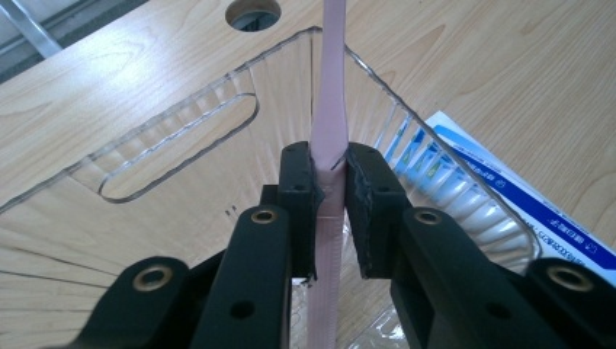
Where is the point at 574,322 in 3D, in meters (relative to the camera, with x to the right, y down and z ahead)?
(0.044, 0.024, 0.052)

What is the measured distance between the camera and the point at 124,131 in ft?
0.732

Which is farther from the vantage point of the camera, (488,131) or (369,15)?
(369,15)

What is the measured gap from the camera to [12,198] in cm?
20.0

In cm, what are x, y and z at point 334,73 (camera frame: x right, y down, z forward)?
(0.7, -2.8, 8.8)

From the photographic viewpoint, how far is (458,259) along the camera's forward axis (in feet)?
0.203

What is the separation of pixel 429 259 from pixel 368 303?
11.9 cm

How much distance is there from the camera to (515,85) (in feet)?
0.773

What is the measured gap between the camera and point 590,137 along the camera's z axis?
0.214 metres

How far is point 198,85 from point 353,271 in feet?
0.580

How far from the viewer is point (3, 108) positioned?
23.4 cm

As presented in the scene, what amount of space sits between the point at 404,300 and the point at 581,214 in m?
0.183

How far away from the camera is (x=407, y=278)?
0.250ft

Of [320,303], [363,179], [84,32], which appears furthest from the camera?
[84,32]

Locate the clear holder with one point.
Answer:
(217, 131)

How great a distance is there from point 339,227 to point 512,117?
19.2 centimetres

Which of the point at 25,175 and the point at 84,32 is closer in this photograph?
the point at 25,175

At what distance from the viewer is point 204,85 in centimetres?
24.1
